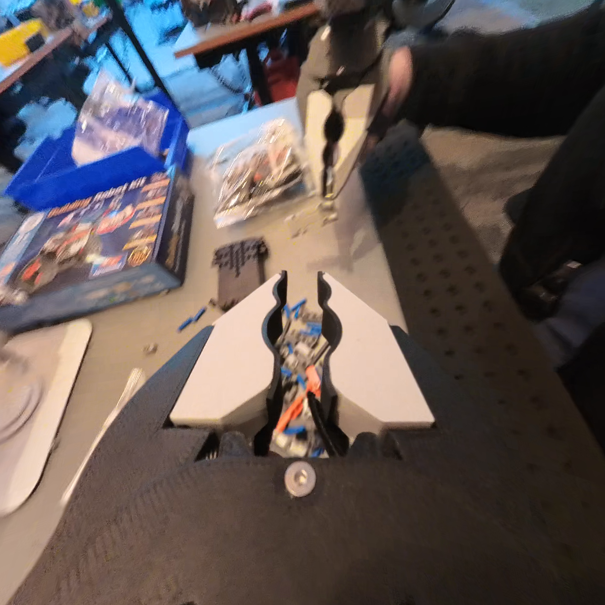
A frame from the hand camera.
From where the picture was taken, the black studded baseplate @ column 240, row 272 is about 327 millimeters away.
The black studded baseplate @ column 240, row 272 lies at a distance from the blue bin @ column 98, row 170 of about 340 millimeters.
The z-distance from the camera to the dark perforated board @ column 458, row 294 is 250 millimeters.
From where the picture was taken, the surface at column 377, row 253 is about 321 millimeters away.
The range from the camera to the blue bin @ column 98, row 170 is 430 millimeters.
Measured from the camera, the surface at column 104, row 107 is 499 millimeters away.
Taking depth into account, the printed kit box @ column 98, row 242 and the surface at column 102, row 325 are 121 millimeters apart.
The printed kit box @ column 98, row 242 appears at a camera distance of 370 millimeters.
